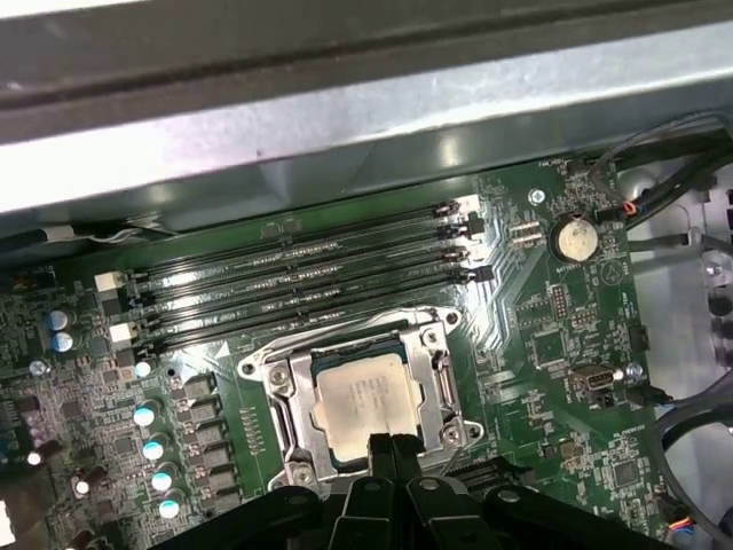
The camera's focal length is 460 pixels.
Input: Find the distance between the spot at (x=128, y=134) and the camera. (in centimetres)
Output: 4.9 cm.
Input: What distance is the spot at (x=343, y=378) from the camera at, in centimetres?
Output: 19.7 cm.
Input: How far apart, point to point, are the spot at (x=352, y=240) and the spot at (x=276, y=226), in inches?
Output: 1.3 in.
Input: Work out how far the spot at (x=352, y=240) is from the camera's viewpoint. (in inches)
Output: 7.9 in.
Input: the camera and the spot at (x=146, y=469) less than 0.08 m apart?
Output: No.
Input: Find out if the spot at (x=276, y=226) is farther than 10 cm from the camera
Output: Yes.
